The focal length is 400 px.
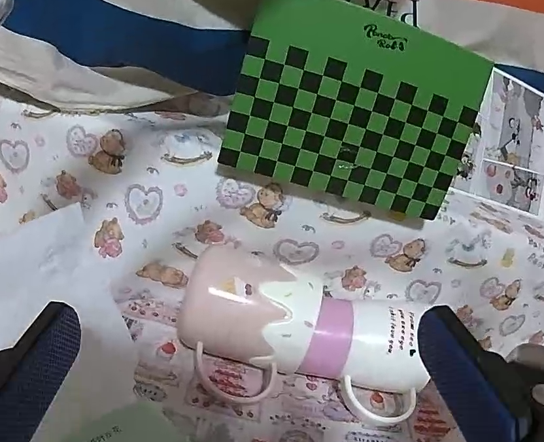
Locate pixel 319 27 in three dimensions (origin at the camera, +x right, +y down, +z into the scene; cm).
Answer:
(3.2, -12.3, 23.5)

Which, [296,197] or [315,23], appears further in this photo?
[296,197]

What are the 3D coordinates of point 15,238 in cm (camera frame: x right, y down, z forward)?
(-8.6, 0.7, 11.6)

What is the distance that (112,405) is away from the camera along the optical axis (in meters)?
0.154

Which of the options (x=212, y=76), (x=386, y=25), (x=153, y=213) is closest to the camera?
(x=386, y=25)

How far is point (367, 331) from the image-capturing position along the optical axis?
284 mm

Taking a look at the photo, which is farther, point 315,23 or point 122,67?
point 122,67

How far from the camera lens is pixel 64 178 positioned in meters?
0.300

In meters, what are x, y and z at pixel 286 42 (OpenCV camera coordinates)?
(0.011, -0.113, 0.240)

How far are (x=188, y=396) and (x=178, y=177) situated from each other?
16.1cm

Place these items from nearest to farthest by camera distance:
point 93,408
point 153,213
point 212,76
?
point 93,408 < point 153,213 < point 212,76

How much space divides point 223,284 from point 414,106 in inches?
7.01

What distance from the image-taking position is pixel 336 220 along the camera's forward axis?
31.0 centimetres

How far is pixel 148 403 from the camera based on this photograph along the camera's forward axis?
0.173 metres

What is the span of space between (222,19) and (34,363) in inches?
12.53

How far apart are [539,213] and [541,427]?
1.551ft

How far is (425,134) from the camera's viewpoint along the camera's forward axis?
0.875 feet

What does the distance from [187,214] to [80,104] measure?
125mm

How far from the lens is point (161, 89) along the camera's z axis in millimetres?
336

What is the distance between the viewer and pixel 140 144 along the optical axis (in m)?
0.294

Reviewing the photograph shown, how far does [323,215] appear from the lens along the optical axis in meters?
0.308

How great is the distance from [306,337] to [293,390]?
5.8cm
